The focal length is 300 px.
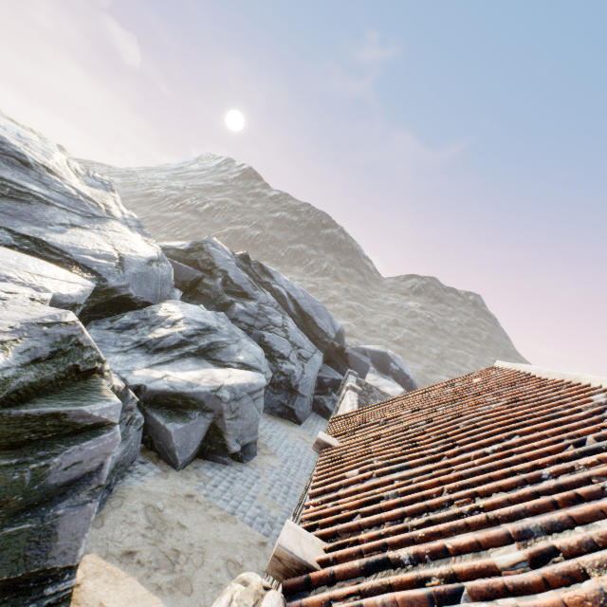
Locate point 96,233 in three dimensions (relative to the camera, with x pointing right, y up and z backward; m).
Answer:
(-7.73, 2.60, -11.33)

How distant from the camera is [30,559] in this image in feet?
12.4

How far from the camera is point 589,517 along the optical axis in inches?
83.3

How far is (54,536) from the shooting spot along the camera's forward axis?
13.0 ft

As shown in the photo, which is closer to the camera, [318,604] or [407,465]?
[318,604]

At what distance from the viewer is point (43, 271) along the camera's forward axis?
24.4ft

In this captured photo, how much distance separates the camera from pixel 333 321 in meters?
23.5

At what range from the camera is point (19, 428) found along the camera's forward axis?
3625mm

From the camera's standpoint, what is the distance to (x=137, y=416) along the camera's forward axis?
24.6ft

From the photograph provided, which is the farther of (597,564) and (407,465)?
(407,465)

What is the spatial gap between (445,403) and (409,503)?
10.7ft

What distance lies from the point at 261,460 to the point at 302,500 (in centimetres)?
491

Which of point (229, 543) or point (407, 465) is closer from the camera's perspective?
point (407, 465)

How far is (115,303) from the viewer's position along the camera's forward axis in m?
10.6

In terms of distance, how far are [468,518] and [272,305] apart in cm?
1713

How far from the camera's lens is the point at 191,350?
10680mm

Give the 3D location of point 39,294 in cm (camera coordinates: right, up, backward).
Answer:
(-442, 15, -508)

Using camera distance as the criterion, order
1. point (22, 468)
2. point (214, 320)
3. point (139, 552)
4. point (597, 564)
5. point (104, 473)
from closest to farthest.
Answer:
point (597, 564) < point (22, 468) < point (104, 473) < point (139, 552) < point (214, 320)

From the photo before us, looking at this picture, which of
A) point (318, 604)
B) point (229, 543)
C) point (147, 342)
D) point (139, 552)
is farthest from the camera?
point (147, 342)

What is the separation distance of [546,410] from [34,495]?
6.57 metres

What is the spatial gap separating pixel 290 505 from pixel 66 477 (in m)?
6.42

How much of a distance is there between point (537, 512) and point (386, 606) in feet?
4.47

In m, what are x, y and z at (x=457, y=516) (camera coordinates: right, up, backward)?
(1.32, -1.83, -2.60)
